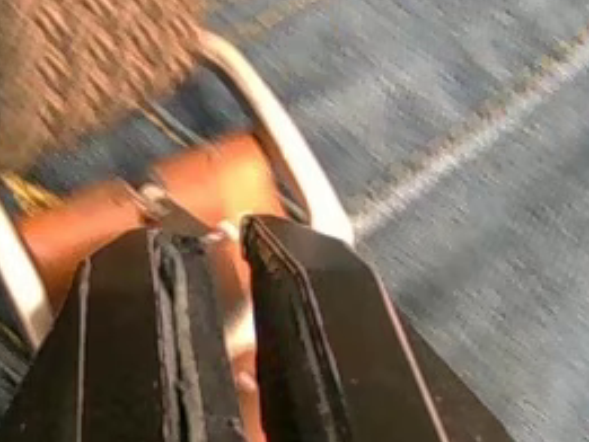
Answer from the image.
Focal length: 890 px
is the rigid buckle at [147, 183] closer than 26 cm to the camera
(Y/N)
Y.

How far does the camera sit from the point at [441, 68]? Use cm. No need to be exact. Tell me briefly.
The point at [441, 68] sits about 15 cm away.

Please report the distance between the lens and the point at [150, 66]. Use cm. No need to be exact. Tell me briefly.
Somewhere near 10 cm.

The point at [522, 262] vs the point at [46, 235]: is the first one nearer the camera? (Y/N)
N.

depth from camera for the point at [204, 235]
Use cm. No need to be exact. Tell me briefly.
Approximately 10 cm.

